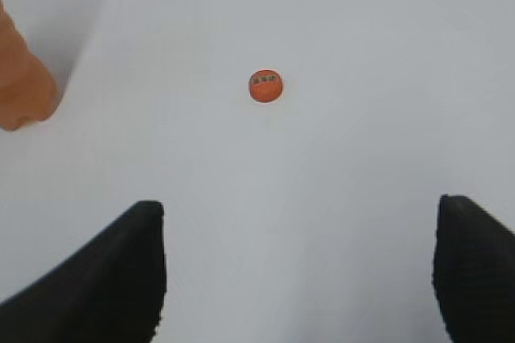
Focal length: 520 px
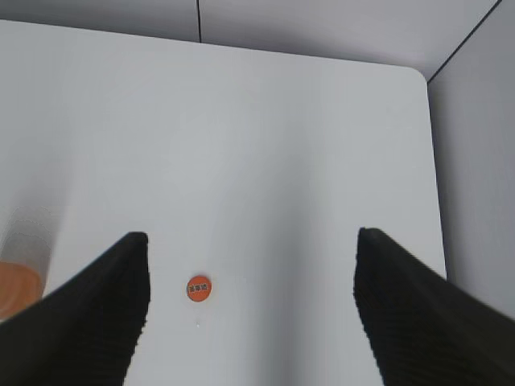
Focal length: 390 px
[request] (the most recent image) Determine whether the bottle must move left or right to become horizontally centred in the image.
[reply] right
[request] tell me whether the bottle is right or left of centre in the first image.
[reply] left
